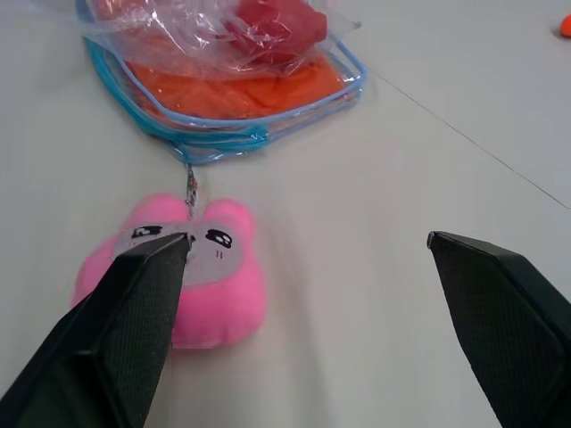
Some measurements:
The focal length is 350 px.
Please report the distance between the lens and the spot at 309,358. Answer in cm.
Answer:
The camera's distance to the spot at 309,358 comes out to 18.9 centimeters.
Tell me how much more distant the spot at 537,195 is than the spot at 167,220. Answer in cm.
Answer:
The additional distance from the camera to the spot at 537,195, beyond the spot at 167,220, is 7.2 centimeters.
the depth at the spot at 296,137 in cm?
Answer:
From the viewpoint of this photo, the spot at 296,137 is 28.4 centimeters away.
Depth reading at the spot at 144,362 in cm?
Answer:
The camera's distance to the spot at 144,362 comes out to 6.9 centimeters.
